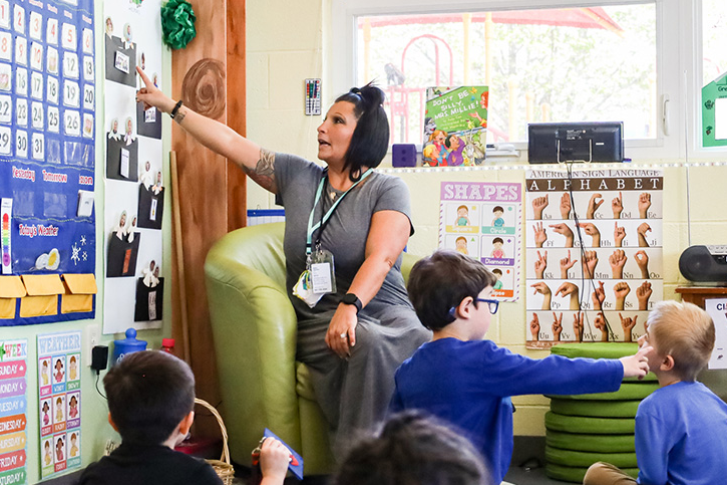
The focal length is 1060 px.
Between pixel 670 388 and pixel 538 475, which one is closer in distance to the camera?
pixel 670 388

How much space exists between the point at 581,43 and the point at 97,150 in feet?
6.52

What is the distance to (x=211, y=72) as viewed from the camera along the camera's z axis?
4012 millimetres

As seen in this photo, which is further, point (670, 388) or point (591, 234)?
point (591, 234)

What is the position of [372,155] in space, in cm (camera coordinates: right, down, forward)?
(3, -29, 353)

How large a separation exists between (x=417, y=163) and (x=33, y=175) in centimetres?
165

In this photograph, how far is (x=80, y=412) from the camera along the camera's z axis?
335cm

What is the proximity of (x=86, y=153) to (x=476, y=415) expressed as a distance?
66.1 inches

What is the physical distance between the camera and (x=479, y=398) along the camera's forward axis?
7.57 ft

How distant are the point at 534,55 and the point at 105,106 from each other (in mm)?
1771

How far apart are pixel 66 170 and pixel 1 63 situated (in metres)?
0.41

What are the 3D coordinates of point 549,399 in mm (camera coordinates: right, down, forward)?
(691, 583, 3933)

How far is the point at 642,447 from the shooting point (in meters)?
2.72

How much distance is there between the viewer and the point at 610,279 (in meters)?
4.05

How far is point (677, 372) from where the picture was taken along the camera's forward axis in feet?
9.06

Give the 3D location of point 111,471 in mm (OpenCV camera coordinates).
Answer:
(-457, 416, 1945)

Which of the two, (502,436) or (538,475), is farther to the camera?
(538,475)

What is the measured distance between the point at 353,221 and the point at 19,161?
3.37ft

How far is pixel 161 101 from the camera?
3576 mm

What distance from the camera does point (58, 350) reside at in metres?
3.22

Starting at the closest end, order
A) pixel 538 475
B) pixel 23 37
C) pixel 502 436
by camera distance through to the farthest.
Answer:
pixel 502 436 < pixel 23 37 < pixel 538 475

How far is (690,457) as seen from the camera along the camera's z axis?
266 cm

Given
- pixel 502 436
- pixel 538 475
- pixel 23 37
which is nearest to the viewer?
pixel 502 436
